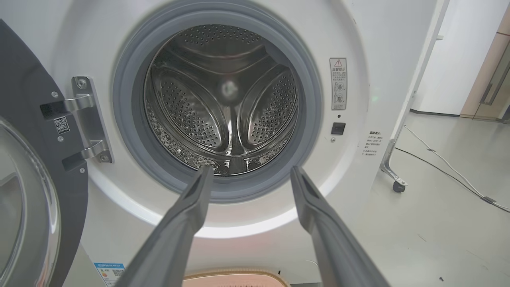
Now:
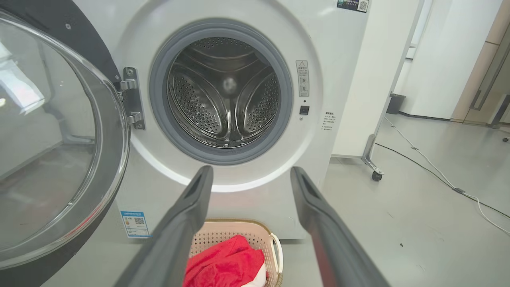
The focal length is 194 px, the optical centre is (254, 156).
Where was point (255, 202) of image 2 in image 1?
[268, 247]
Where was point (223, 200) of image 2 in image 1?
[225, 248]
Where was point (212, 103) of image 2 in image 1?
[209, 112]
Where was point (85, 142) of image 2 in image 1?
out of view
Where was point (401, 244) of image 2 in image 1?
[440, 279]
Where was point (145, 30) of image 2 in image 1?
[99, 18]
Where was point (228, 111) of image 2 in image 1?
[228, 120]
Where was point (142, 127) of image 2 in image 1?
[109, 160]
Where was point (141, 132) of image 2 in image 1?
[108, 166]
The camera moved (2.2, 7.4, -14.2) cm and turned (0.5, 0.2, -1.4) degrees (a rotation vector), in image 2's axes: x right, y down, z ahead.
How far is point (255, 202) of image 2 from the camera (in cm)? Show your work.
Match in image 1: (268, 247)
Lens distortion: small
Corrected for the turn = (268, 247) rotated by (-0.5, -0.2, 1.4) degrees = (265, 249)
Disparity in y = 249 − 202 = 47 px
Pixels from centre = 249 − 156 = 93 px
Depth = (focal length × move down − pixels from centre × move ahead) / disparity = (194 × 7.4 − 93 × (-14.2)) / 47 = (1435.6 − (-1320.6)) / 47 = 2756.2 / 47 = 58.6 cm
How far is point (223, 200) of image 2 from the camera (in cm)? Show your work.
Match in image 1: (225, 248)
Lens distortion: small
Corrected for the turn = (225, 248) rotated by (-0.5, -0.2, 1.4) degrees = (222, 249)
Disparity in y = 249 − 200 = 49 px
Pixels from centre = 249 − 156 = 93 px
Depth = (focal length × move down − pixels from centre × move ahead) / disparity = (194 × 7.4 − 93 × (-14.2)) / 49 = (1435.6 − (-1320.6)) / 49 = 2756.2 / 49 = 56.2 cm
